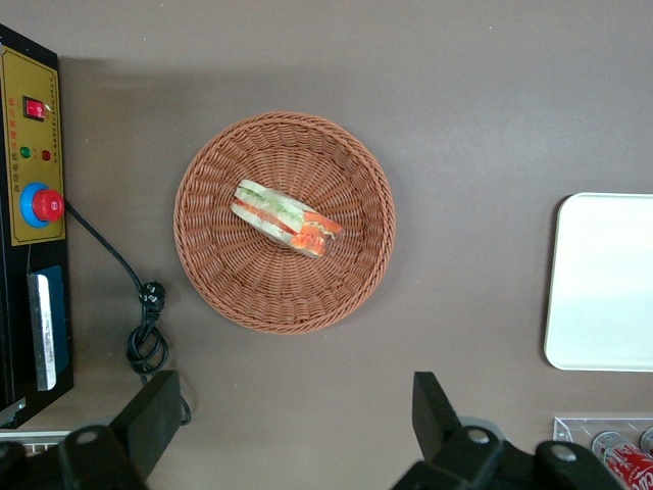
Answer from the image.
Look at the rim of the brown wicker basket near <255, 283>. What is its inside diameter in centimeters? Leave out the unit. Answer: 27
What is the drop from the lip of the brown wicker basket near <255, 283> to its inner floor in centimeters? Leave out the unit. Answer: 4
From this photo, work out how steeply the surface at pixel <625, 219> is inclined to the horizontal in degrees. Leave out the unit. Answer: 1
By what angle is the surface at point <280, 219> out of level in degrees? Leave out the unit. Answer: 37
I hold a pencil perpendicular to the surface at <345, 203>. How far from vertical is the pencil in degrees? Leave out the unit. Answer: 2
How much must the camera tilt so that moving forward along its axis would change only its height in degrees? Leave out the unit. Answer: 6
